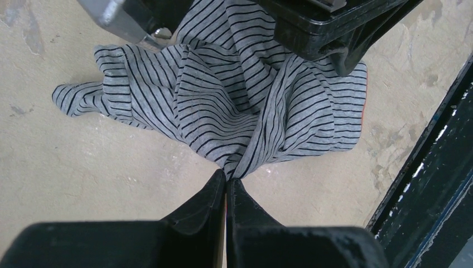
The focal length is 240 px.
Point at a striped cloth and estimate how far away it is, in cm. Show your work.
Location: (223, 99)
Edge pixels: (125, 45), (358, 138)
Span in the image = √((358 − 125)² + (138 − 45)²) = 251 px
Actual span ≈ 20.8 cm
Distance = focal length × actual span ÷ span in the image = 240 × 20.8 ÷ 251 = 19.9 cm
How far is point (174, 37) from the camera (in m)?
0.20
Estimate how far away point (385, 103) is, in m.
0.24
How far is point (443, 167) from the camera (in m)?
0.26
